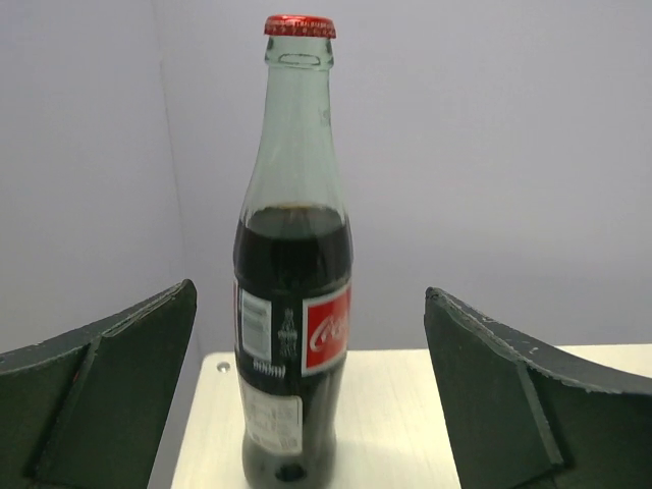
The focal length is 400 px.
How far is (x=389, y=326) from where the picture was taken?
0.577 metres

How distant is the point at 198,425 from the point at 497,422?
11.54 inches

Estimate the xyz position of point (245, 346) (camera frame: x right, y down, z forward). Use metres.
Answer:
(-0.042, 0.053, 0.211)

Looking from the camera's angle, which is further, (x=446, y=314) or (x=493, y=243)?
(x=493, y=243)

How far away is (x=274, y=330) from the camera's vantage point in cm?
19.7

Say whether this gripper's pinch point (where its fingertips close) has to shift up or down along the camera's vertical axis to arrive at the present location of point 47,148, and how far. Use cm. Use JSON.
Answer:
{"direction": "up", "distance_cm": 8.9}

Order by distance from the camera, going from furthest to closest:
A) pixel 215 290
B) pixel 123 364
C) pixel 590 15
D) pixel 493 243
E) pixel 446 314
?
pixel 215 290 > pixel 493 243 > pixel 590 15 > pixel 446 314 > pixel 123 364

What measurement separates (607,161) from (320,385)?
1.448 feet

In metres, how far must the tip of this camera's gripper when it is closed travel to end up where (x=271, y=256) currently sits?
0.042

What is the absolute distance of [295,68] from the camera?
0.159 m

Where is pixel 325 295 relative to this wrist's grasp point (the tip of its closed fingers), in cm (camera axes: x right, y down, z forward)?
(0.6, 0.6, 4.5)

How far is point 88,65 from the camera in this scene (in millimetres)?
320

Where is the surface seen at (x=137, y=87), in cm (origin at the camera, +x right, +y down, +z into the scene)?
(-18.8, -16.0, 39.6)

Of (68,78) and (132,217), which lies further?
(132,217)

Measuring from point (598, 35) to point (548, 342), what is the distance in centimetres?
38.7

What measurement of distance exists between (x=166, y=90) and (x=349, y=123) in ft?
0.714

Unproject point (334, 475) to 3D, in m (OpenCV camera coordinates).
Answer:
(0.007, 0.167, 0.289)

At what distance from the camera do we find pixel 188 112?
0.471 metres

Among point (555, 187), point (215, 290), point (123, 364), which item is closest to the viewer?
point (123, 364)

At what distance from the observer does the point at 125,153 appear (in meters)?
0.386

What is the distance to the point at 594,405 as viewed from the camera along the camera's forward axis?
5.5 centimetres

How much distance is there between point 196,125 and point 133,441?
434 mm

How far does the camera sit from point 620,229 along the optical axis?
0.484 m

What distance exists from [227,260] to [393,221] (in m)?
0.234

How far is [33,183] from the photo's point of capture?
275mm

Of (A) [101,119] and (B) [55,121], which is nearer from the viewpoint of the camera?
(B) [55,121]

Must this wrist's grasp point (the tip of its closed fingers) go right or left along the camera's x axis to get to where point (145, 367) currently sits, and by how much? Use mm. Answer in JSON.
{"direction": "left", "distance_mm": 44}
